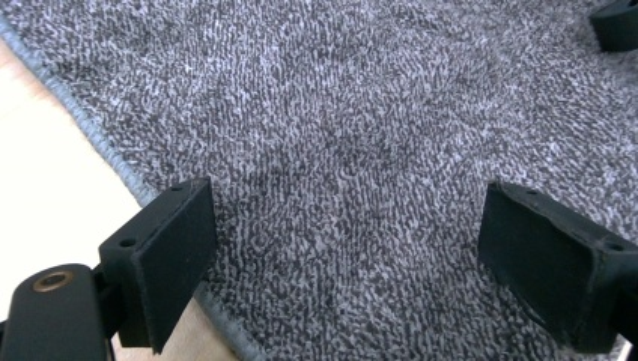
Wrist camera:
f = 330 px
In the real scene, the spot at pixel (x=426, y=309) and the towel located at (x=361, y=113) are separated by 6.2 cm, point to point.
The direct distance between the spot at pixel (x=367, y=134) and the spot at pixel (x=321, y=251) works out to 4.1 cm.
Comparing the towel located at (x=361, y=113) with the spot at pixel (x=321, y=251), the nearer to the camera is the spot at pixel (x=321, y=251).
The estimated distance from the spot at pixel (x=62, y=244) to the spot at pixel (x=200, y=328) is 5.3 cm.
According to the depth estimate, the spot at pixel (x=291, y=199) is 9.4 cm from the camera.
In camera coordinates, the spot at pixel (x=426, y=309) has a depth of 8.3 cm.
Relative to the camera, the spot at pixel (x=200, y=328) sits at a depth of 8.9 cm.
